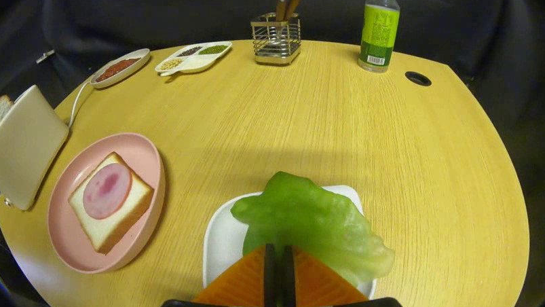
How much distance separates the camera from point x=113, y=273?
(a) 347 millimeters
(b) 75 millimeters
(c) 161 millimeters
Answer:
c
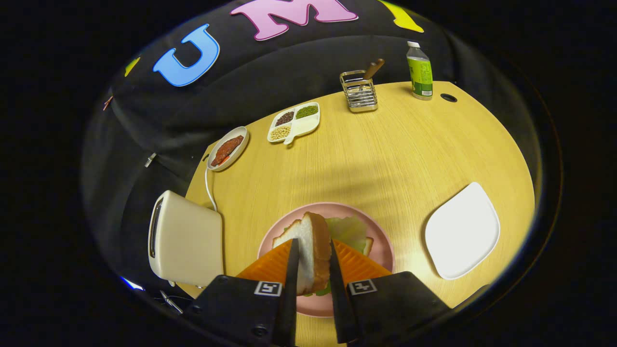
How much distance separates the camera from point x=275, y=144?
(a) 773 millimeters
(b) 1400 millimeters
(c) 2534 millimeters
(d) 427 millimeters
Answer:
d
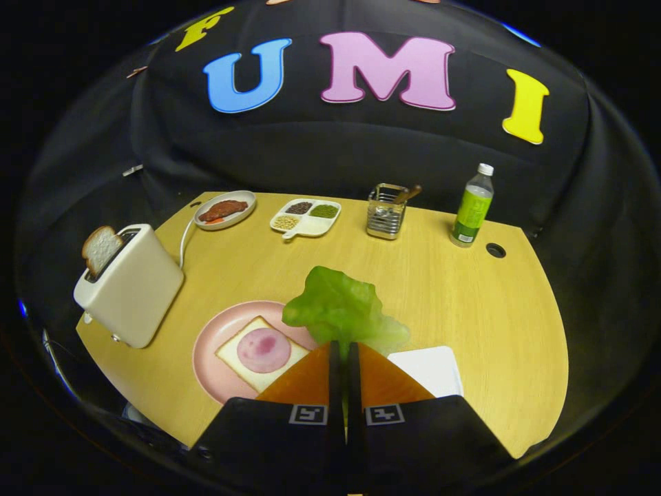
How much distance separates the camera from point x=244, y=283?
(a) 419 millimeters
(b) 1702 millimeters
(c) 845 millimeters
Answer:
a
